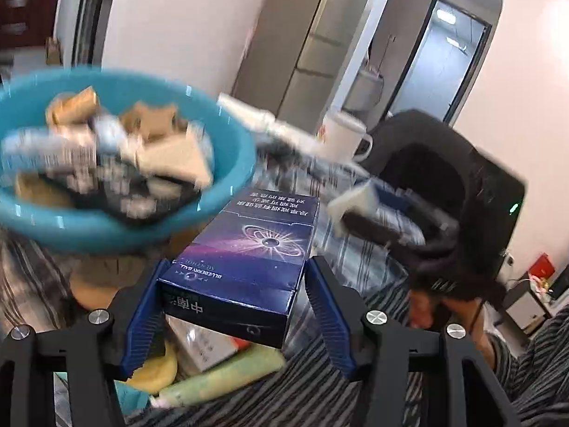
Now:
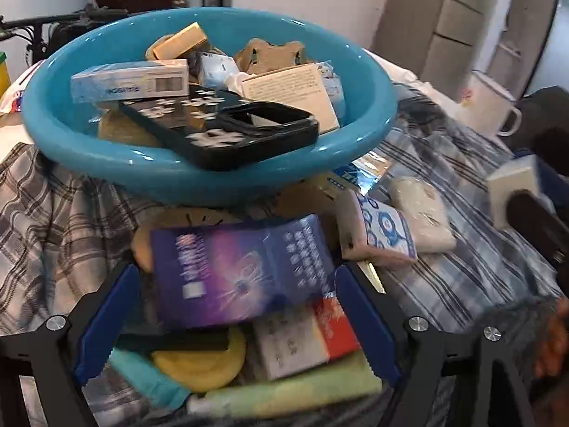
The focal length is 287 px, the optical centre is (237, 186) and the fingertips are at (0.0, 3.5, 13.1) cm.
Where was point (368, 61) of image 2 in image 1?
[235, 126]
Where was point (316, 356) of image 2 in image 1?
[227, 348]
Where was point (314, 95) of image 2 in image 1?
[193, 159]
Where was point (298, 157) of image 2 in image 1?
[188, 212]
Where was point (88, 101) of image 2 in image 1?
[14, 168]
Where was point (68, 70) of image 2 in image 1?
out of view
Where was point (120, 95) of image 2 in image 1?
[41, 163]
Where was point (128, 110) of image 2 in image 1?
[50, 177]
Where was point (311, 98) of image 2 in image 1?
[191, 162]
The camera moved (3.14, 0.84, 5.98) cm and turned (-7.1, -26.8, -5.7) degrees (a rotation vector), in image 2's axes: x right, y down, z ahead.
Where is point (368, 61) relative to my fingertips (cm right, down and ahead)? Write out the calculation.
Match in image 1: (235, 126)
Lens distortion: too large to triangulate
Depth by eye ≈ 25.6 cm
Right of the camera ≈ 13.7 cm
Down from the camera ≈ -13.1 cm
Offset = (right, down, depth) - fingertips = (13.7, -13.1, 25.6) - (0.0, 3.5, 13.1) = (13.7, -16.6, 12.5) cm
Between the fingers? no
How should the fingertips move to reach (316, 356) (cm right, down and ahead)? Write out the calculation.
Match in image 1: (227, 348)
Lens distortion: too large to triangulate
Depth by eye ≈ 13.9 cm
Right of the camera ≈ 4.5 cm
Down from the camera ≈ 9.7 cm
Offset = (right, down, depth) - fingertips = (4.5, 9.7, 13.9) - (0.0, 3.5, 13.1) = (4.5, 6.2, 0.8) cm
Between the fingers? no
